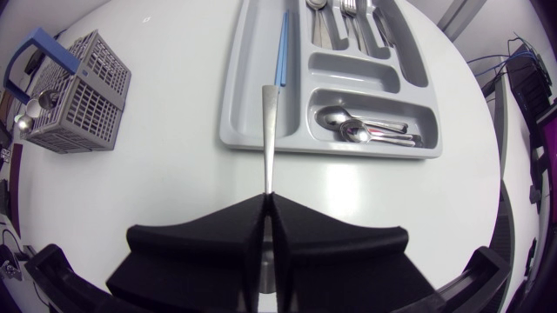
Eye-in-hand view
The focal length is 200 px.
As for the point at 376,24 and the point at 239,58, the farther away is the point at 376,24.
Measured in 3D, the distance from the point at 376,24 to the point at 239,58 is 27.8cm.
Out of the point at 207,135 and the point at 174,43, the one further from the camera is the point at 174,43.
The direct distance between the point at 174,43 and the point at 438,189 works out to 48.7cm.
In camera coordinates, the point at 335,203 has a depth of 21.1cm.
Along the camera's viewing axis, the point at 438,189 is 20.9cm out.
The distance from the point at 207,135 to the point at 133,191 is 13.2cm.
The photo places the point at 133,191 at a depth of 21.6cm.
